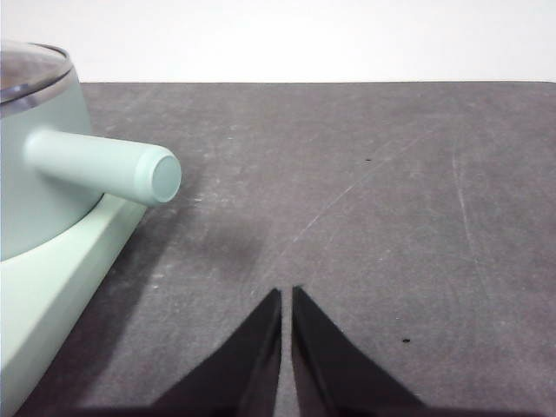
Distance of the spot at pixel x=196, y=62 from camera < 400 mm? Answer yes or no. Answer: No.
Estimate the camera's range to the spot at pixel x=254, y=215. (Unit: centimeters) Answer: 35.7
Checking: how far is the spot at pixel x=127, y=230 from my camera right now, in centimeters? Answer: 28.8
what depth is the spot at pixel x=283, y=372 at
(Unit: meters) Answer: 0.228
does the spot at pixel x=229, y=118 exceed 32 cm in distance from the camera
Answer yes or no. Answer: Yes.
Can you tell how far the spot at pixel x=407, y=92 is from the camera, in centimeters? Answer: 63.0
